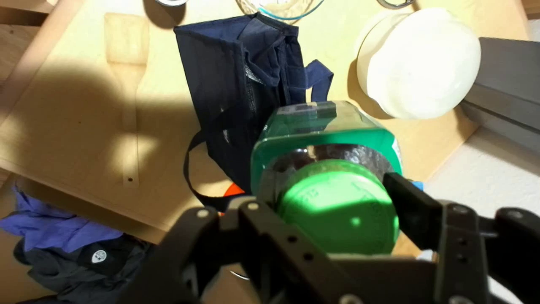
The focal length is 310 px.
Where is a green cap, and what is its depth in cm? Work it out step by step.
Pixel: (336, 202)
Edges: (279, 204), (394, 208)
Span in the image = √((394 - 279)² + (208 - 204)²) = 115 px
Real span ≈ 5.0 cm
Distance = focal length · real span / span in the image = 310 · 5.0 / 115 = 13.5 cm
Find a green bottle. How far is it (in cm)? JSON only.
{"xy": [325, 154], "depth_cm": 16.1}
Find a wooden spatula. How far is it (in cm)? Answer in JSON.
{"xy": [126, 26], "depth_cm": 46.8}
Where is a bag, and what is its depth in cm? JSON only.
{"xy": [248, 76], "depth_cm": 33.6}
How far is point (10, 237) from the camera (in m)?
0.85
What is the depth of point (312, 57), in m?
0.60
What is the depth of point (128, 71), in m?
0.50
